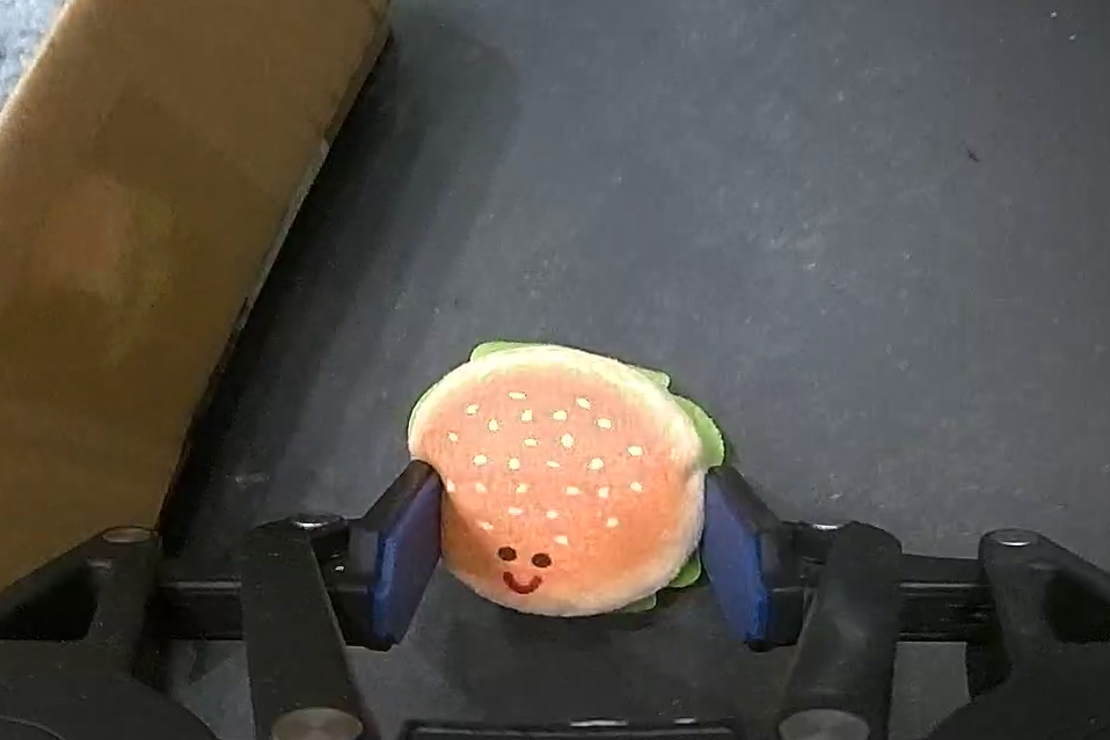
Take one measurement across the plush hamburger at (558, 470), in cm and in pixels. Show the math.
Physical size ≈ 4.2 cm
Opposite edges: (524, 611), (587, 353)
Apparent size = √((587 - 524)² + (611 - 353)²) = 266 px
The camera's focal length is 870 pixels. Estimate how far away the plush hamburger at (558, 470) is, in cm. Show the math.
Distance = focal length × physical size / apparent size = 870 × 4.2 / 266 = 13.7 cm
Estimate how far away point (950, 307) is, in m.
0.17
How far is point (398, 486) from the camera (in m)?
0.12
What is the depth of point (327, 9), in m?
0.17
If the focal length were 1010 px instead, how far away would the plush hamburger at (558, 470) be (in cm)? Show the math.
Distance = focal length × physical size / apparent size = 1010 × 4.2 / 266 = 15.9 cm
